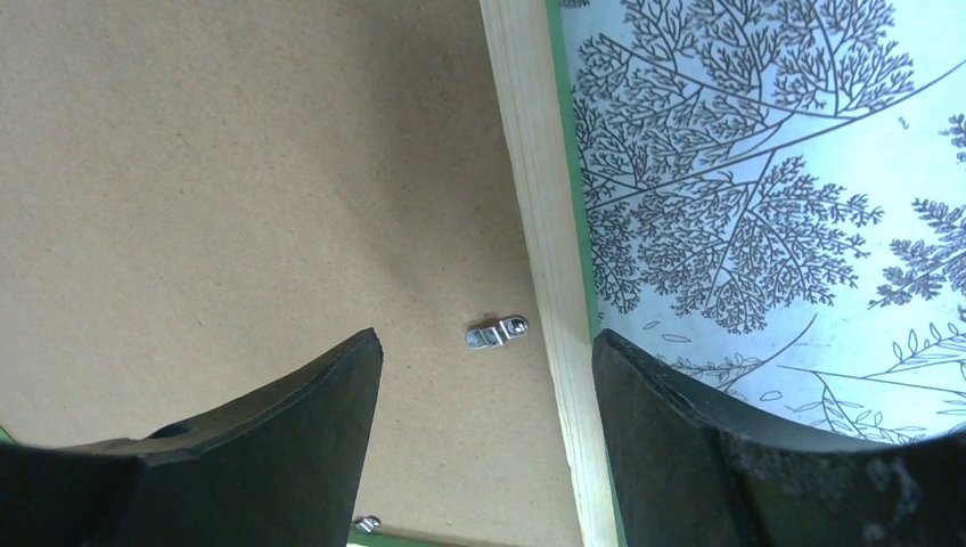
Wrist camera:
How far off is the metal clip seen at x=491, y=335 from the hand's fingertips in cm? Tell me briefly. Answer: approx 2.2 cm
